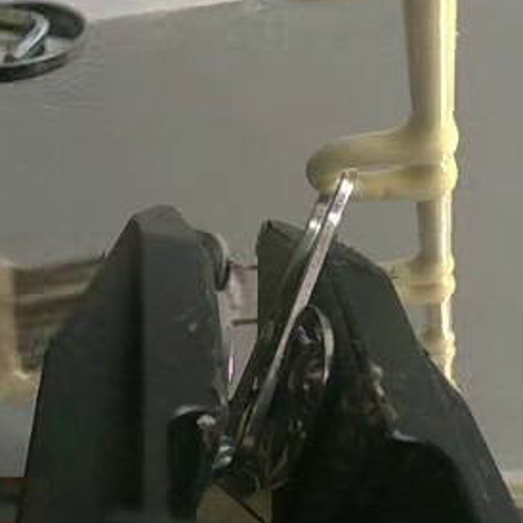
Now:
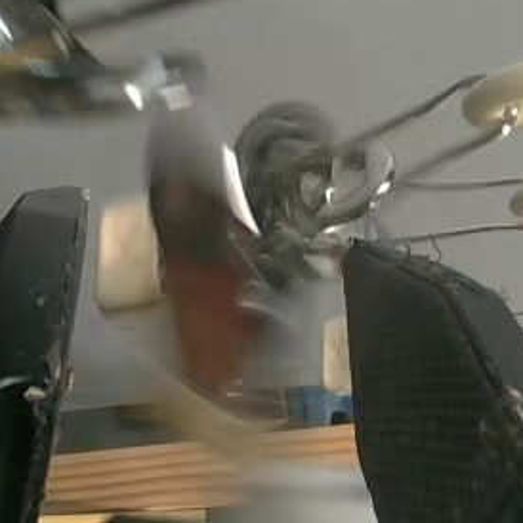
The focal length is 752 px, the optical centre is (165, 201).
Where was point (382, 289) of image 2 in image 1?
on the gripper
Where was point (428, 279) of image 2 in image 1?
on the gripper
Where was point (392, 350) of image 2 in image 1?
on the gripper
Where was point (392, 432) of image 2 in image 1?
on the gripper
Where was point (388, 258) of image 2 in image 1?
on the gripper
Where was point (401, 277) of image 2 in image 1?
on the gripper
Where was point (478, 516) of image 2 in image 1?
on the gripper
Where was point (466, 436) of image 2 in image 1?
on the gripper
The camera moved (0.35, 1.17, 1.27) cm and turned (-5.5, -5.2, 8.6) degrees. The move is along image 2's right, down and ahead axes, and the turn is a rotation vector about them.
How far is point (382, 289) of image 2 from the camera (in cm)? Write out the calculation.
Same point in image 1: it moves with the camera, so can't triangulate
Depth ≈ 9.2 cm
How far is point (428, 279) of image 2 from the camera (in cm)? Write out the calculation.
Same point in image 1: it moves with the camera, so can't triangulate
Depth ≈ 8.5 cm
